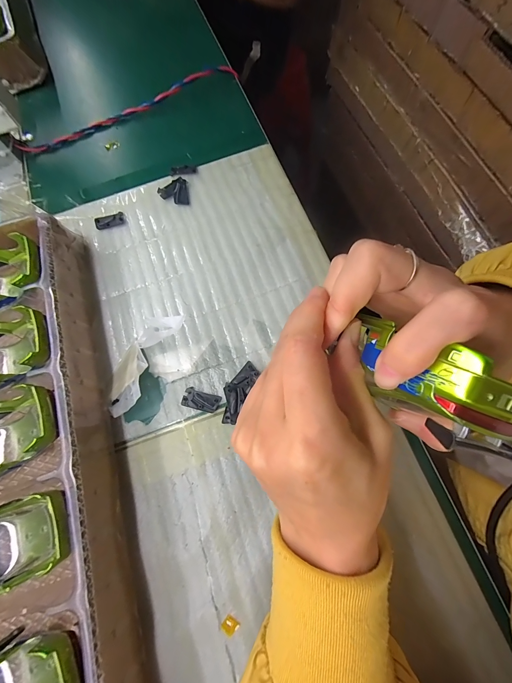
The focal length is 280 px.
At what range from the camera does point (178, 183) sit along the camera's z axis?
0.326 m

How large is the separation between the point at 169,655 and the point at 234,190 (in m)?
0.428

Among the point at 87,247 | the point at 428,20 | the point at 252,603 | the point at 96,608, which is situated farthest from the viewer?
the point at 428,20

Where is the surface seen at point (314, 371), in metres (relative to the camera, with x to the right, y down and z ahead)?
(0.022, 0.012, 0.108)

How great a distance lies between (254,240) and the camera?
1.006ft

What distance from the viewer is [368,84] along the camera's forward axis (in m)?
0.566

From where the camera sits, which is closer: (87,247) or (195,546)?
(195,546)

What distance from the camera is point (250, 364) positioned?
0.879 ft

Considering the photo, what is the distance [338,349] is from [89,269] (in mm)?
296

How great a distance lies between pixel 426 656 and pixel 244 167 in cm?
46.5

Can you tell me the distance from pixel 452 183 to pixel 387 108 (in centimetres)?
21.4

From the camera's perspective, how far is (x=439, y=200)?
0.490 metres

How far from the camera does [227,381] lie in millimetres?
266

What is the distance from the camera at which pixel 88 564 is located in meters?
0.190

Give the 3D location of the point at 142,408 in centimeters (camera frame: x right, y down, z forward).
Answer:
(-10.8, 6.3, 26.9)

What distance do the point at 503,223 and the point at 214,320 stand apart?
1.475 feet

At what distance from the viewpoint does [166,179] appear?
0.334 m

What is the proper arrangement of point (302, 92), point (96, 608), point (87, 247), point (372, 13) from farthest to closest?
point (302, 92), point (372, 13), point (87, 247), point (96, 608)

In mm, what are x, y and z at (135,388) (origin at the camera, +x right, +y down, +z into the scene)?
(-108, 41, 252)

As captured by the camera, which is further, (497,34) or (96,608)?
(497,34)

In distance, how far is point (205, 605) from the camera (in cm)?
21.7

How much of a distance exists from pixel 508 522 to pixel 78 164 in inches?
22.92

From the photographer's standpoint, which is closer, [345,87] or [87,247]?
[87,247]
